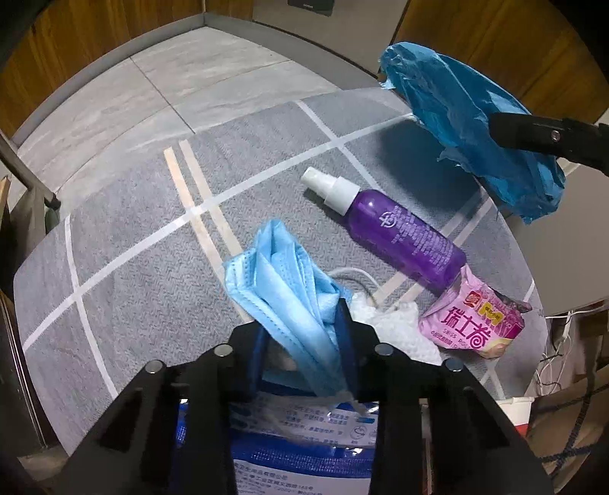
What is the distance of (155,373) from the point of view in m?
0.06

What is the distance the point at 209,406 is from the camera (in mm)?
51

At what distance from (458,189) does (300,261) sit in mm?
183

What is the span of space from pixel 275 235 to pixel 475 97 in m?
0.14

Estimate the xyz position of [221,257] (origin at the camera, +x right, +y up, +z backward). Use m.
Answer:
(-0.049, -0.005, -0.139)

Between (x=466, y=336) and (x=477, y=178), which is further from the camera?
(x=477, y=178)

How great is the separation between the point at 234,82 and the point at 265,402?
726 mm

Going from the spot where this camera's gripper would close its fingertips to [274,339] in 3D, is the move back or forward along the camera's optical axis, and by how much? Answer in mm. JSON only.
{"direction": "back", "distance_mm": 32}

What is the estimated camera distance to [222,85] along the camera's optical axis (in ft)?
1.71

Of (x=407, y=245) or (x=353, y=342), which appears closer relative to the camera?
(x=353, y=342)

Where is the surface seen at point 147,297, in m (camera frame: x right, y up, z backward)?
(-0.097, -0.030, -0.123)

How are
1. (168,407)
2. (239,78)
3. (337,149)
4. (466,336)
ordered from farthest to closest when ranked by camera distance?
1. (239,78)
2. (337,149)
3. (466,336)
4. (168,407)

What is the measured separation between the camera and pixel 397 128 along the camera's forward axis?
20.1cm

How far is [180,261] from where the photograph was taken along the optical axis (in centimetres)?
13.4

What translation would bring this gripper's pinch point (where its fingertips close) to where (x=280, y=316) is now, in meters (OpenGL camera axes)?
(-0.009, 0.006, 0.033)

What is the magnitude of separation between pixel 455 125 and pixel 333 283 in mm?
116

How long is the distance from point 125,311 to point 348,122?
0.777 feet

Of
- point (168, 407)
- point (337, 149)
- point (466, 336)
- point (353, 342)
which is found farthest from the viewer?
point (337, 149)

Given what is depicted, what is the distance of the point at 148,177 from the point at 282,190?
10.8cm

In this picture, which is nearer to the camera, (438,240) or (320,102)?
(438,240)

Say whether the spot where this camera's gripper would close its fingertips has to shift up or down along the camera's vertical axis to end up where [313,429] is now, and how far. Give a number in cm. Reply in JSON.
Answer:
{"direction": "down", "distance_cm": 4.0}

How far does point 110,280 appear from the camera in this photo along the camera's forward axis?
12.1 centimetres

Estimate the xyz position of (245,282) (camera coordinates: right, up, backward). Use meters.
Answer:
(-0.026, -0.015, -0.106)

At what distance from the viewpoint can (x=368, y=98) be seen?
8.39 inches

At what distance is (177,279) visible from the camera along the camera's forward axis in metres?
0.13

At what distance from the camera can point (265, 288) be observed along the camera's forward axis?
102 mm

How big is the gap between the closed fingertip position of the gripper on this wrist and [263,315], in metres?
0.04
